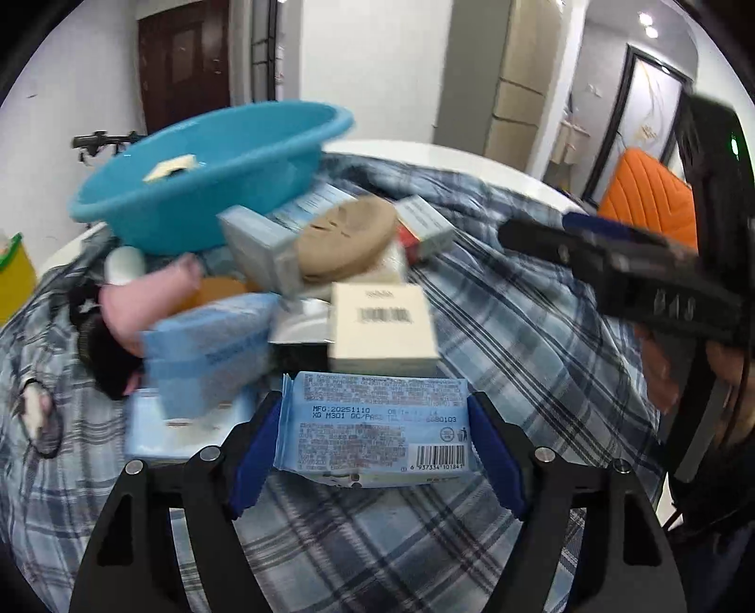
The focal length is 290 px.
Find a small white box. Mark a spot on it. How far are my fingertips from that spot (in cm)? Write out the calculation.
Where the fingertips would meet: at (376, 394), depth ≈ 13.1 cm
Small white box: at (381, 326), depth ≈ 14.2 cm
Forward = object depth - fingertip depth = 14.2 - 13.1 = 1.1 cm
Right of the fingertips ≈ 0.2 cm
Down from the fingertips ≈ -3.1 cm
Straight-line distance = √(forward² + right² + down²) = √(1.1² + 0.2² + (-3.1)²) = 3.3 cm
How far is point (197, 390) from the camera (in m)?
0.10
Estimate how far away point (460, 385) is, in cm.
11.4
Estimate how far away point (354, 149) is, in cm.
45.5
